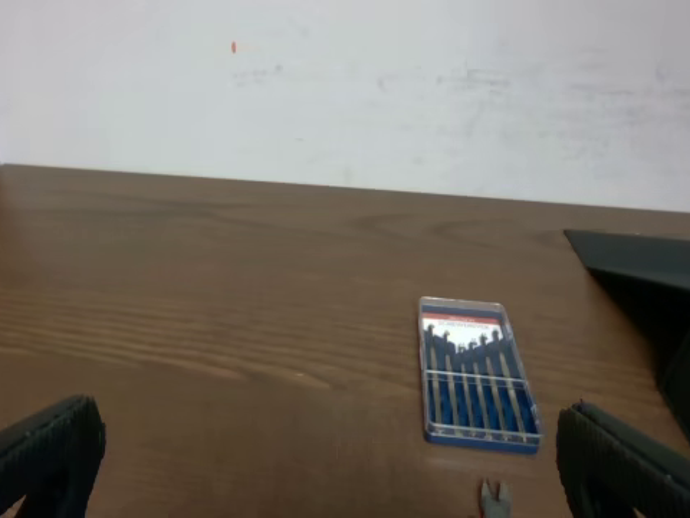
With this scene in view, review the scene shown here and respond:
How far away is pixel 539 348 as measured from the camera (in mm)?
364

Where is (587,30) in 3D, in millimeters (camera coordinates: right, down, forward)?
(253, -238, 490)

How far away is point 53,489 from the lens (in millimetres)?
81

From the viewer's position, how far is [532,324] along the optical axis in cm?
39.0

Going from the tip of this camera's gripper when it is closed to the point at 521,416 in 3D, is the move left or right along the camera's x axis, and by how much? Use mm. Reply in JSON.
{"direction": "right", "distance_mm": 113}

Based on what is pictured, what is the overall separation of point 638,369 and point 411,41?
38.8cm

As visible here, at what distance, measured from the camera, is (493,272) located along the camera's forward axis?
45.5cm

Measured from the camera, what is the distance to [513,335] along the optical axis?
37.7cm

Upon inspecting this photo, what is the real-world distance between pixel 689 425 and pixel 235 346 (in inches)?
12.14

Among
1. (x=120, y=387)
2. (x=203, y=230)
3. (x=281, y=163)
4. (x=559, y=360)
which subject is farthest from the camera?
(x=281, y=163)

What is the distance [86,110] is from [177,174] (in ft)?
0.46

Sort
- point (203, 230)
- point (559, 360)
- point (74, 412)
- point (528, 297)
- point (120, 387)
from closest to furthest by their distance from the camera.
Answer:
1. point (74, 412)
2. point (120, 387)
3. point (559, 360)
4. point (528, 297)
5. point (203, 230)

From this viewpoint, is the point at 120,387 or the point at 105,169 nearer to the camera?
the point at 120,387

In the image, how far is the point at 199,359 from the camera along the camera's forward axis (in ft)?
1.12

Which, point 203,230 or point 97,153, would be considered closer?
point 203,230

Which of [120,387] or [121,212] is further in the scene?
[121,212]

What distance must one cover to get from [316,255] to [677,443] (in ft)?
1.05

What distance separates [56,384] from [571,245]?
0.49 metres

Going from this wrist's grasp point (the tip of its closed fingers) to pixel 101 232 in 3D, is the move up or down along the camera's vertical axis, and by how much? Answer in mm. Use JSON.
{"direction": "up", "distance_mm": 63}

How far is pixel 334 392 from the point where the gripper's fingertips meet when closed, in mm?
232

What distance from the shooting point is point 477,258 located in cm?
47.9

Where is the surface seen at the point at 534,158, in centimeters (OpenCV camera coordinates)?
(22.7, -12.0, 56.7)

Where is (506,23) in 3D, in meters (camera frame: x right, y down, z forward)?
(0.170, -0.248, 0.494)

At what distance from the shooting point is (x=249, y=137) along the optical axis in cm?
59.5

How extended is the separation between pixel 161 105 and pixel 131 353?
0.37 m

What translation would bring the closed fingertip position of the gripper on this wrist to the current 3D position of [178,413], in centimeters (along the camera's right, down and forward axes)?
(-10.4, 6.6, 20.3)

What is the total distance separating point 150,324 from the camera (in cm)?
37.4
